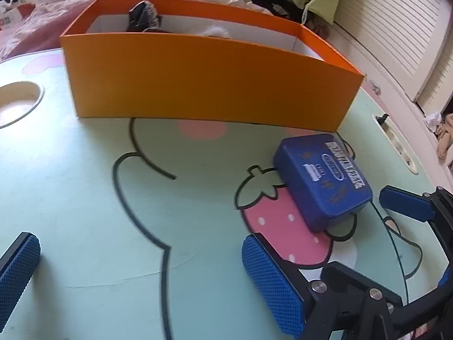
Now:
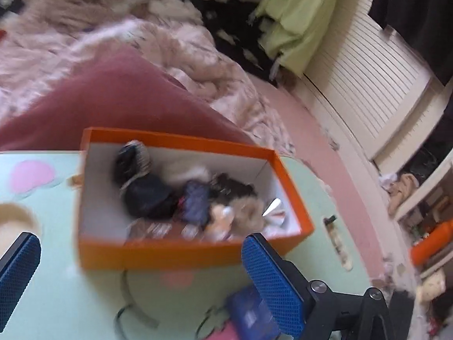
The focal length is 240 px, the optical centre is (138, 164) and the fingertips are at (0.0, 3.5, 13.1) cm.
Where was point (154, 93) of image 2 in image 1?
out of view
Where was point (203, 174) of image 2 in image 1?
[225, 32]
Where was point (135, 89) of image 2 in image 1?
out of view
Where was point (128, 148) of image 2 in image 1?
[136, 6]
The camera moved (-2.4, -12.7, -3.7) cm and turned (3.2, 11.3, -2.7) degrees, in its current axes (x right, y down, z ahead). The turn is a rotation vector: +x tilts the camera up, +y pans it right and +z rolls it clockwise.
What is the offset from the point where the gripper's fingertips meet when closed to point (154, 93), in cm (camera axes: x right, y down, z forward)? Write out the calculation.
Match in image 1: out of view, so can't triangulate
Depth ~ 34.8 cm
Right of the camera ~ 2.5 cm
Down from the camera ~ -10.7 cm
Offset = (right, down, depth) - fingertips = (2.5, -10.7, 34.8) - (0.0, 3.5, 13.1) = (2.5, -14.2, 21.7) cm
Between the fingers? no
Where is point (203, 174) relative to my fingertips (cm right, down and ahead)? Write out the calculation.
Match in image 1: (225, 32)
Lens distortion: too large to triangulate
Depth ~ 26.0 cm
Right of the camera ~ 7.3 cm
Down from the camera ~ 1.1 cm
Offset = (right, down, depth) - fingertips = (7.3, 1.1, 26.0) - (0.0, 3.5, 13.1) = (7.3, -2.4, 12.9) cm
Between the fingers? no
